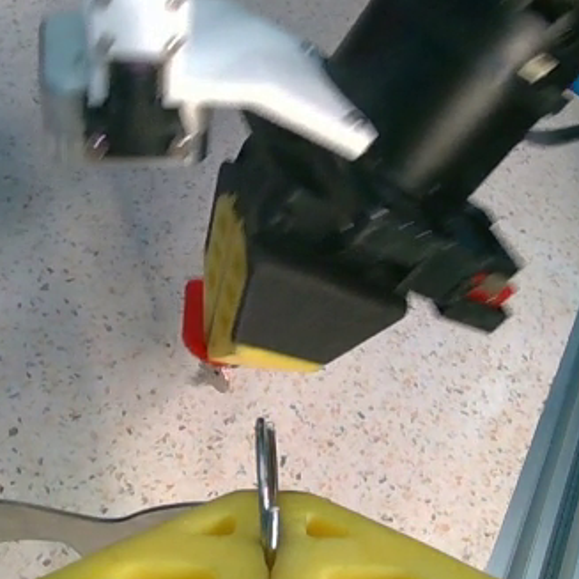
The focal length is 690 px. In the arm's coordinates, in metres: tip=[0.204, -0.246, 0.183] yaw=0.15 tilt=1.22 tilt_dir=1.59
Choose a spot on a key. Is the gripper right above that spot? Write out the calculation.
Key: pixel (197, 319)
Where the gripper would land: below the picture
Gap right in the picture: about 0.008 m
Gap up in the picture: about 0.122 m
Picture right, in the arm's axes = (cos(yaw), sin(yaw)) = (cos(0.15), sin(0.15)) = (0.989, 0.149)
Picture up, in the arm's axes = (-sin(yaw), cos(yaw)) = (-0.149, 0.989)
Move = gap right * picture right + gap up * picture up = 0.008 * (0.989, 0.149) + 0.122 * (-0.149, 0.989) = (-0.010, 0.122) m
Target = tip + move = (0.204, -0.246) + (-0.010, 0.122) = (0.194, -0.124) m
Length of the move = sqrt((-0.010)^2 + 0.122^2) = 0.122 m
Lined up (within 0.02 m)? 0.122 >= 0.02, so no
